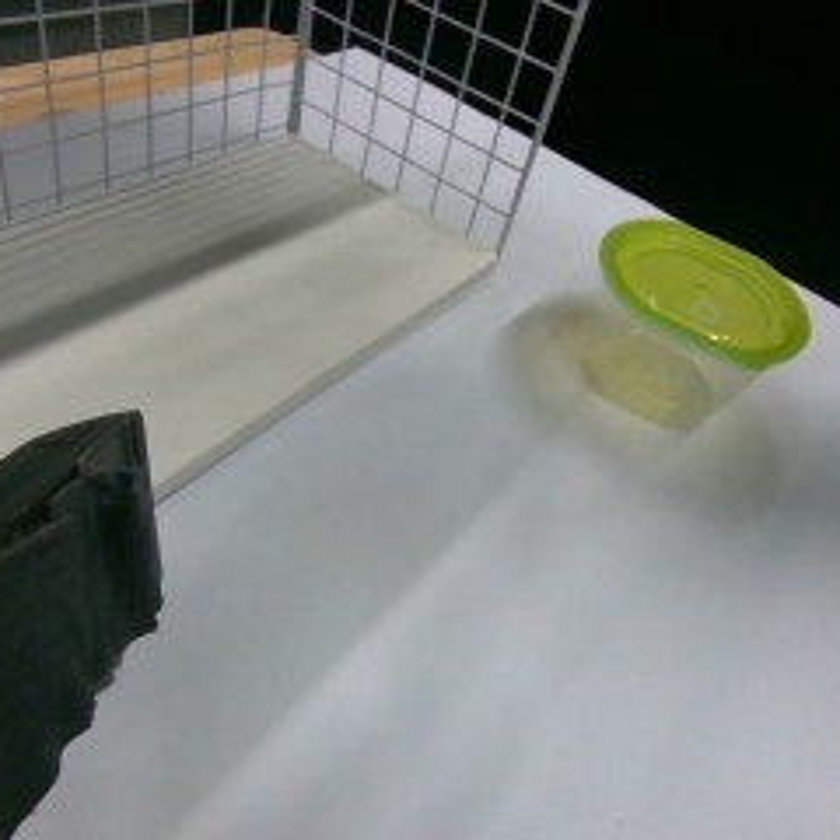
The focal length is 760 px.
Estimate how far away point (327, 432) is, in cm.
31.1
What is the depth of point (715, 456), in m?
0.366
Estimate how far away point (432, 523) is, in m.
0.292
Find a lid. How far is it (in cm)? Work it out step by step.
Pixel: (687, 281)
Edges: (603, 241), (806, 342)
Apparent span = √((806 - 603)² + (342 - 241)²) = 227 px
True span ≈ 10.2 cm
Distance from the camera = focal length · true span / apparent span = 760 · 10.2 / 227 = 34.1 cm
